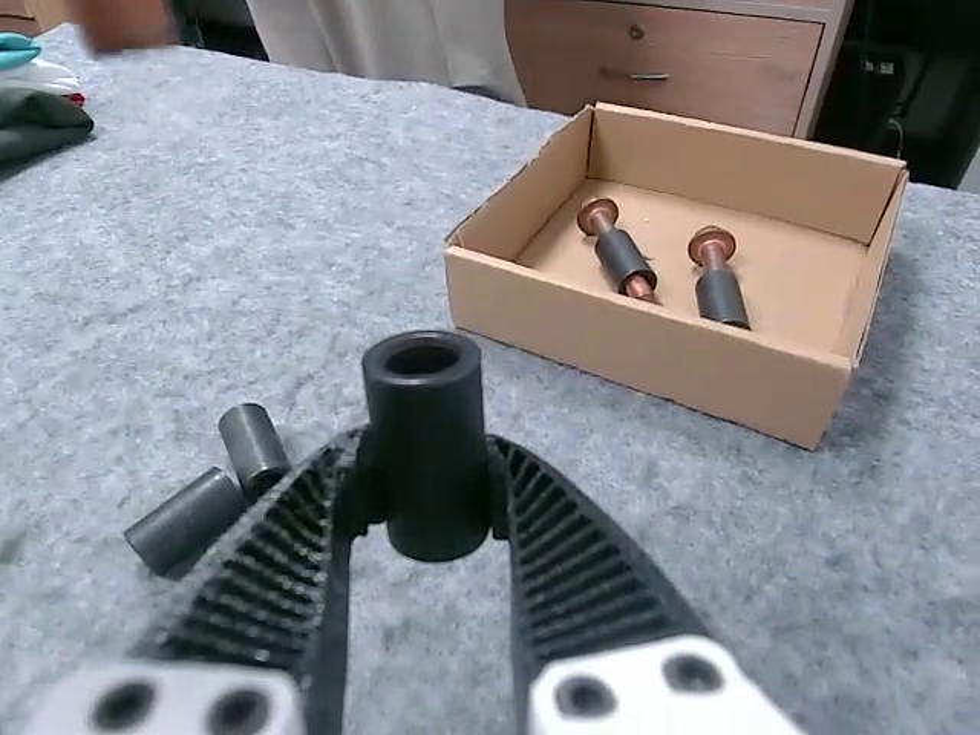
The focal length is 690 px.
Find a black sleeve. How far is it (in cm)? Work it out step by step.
Location: (424, 446)
Edge pixels: (416, 331), (433, 563)
Size in pixels = √((433 − 416)² + (563 − 331)²) = 233 px
Real size ≈ 4.2 cm
Depth = focal length × real size / size in pixels = 690 × 4.2 / 233 = 12.4 cm
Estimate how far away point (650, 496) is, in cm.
23.3
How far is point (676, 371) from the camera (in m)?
0.251
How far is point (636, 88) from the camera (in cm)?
102.8
